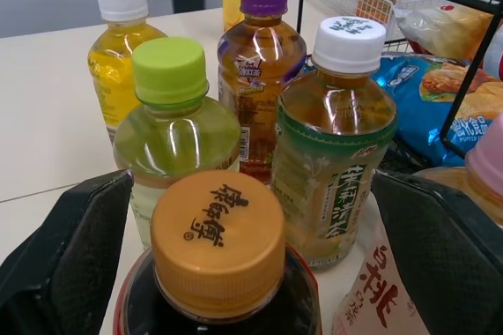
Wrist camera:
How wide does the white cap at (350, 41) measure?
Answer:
About 0.029 m.
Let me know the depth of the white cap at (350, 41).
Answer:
About 0.147 m.
